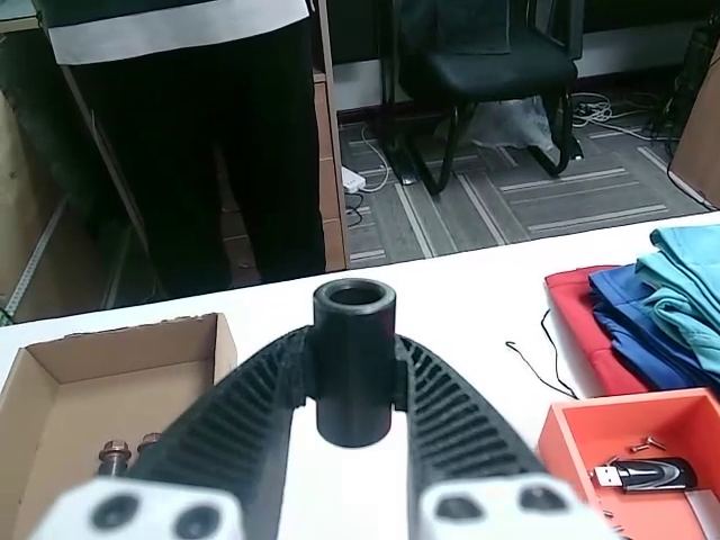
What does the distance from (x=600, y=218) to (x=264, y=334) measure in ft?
4.340

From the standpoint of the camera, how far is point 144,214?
91.9 cm

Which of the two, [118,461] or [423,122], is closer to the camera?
[118,461]

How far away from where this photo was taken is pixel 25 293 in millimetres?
1170

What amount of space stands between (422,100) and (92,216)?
44.60 inches

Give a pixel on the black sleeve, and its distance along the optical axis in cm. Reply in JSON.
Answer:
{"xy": [354, 326], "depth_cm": 12.6}

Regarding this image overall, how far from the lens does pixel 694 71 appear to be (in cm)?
167.0

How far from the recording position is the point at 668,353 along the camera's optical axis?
34.3 centimetres

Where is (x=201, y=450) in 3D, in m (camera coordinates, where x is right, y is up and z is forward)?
(-0.030, -0.032, 0.090)

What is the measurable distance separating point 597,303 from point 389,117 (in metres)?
1.510

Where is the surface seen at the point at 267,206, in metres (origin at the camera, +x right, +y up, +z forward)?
(-0.191, 0.118, 0.938)

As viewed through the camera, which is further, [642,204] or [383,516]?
[642,204]

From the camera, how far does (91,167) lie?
5.298 feet

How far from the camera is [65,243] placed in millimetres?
1370

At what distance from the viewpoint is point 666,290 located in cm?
36.2

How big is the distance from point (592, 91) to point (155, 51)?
5.872 feet

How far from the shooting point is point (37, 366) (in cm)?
38.7

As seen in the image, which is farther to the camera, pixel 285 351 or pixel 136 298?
pixel 136 298
